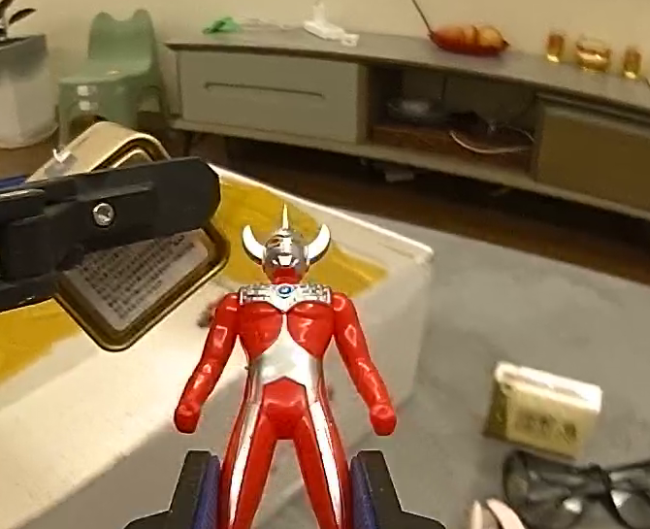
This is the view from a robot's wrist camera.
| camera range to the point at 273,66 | 166.2cm |
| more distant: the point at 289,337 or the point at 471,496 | The point at 471,496 |
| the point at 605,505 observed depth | 34.1cm |
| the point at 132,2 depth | 207.6cm |
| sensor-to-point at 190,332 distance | 49.2cm |
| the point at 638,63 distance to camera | 153.5cm |
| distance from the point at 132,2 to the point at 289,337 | 231.8cm |
